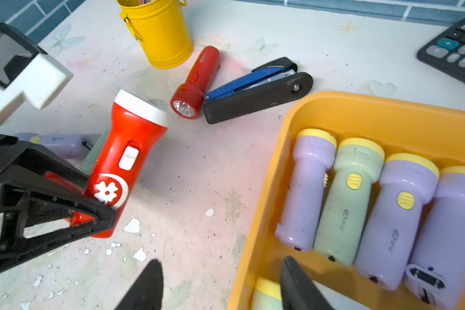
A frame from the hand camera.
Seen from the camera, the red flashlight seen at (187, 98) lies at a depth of thirty-four centimetres.
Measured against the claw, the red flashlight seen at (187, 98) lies left.
